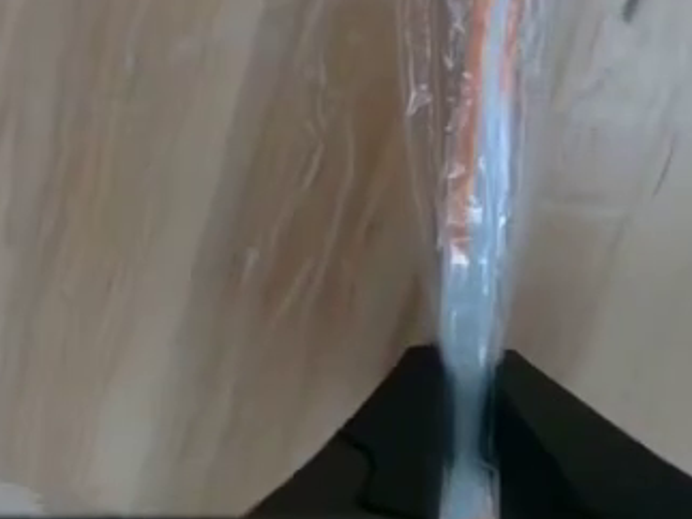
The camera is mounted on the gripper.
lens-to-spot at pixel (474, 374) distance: 10.0 cm.
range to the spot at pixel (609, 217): 10.1 cm.
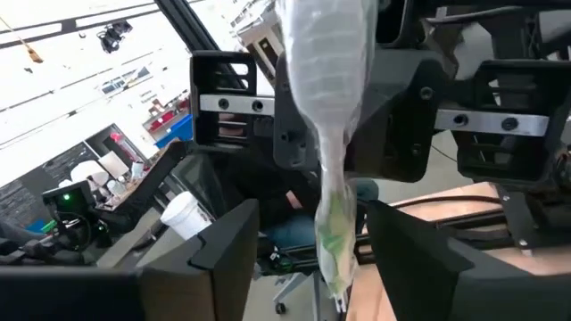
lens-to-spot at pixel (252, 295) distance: 204.3 cm.
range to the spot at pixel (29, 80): 348.4 cm.
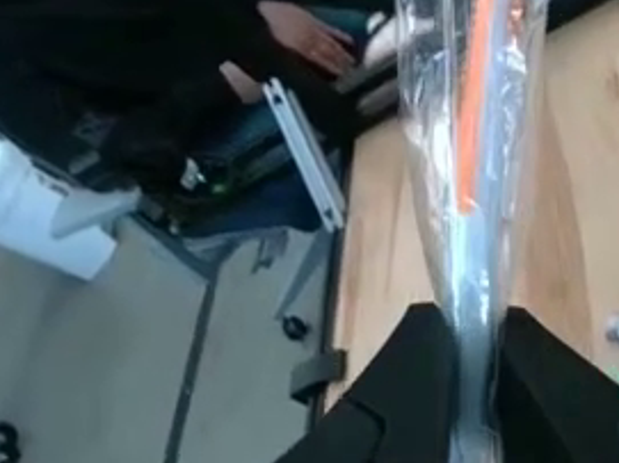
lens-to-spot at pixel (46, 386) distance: 300.3 cm.
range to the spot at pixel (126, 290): 293.4 cm.
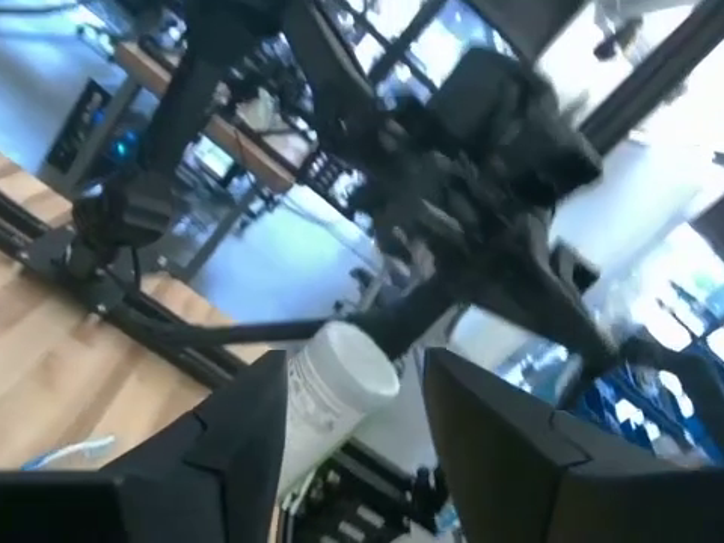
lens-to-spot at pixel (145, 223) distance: 54.7 cm.
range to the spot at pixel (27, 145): 220.6 cm.
